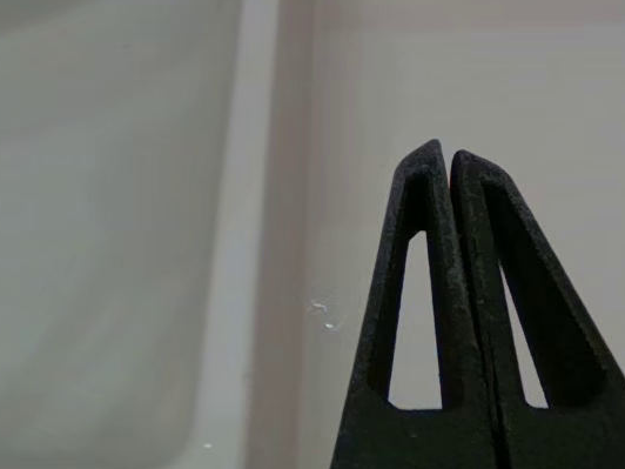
viewer distance to the spot at pixel [270, 92] = 20.6 centimeters
viewer distance to the spot at pixel [58, 214] = 29.7 centimeters
viewer distance to the spot at pixel [6, 274] = 28.7 centimeters
viewer distance to the spot at pixel [302, 107] = 25.7 centimeters
viewer distance to the spot at pixel [228, 161] = 19.9 centimeters
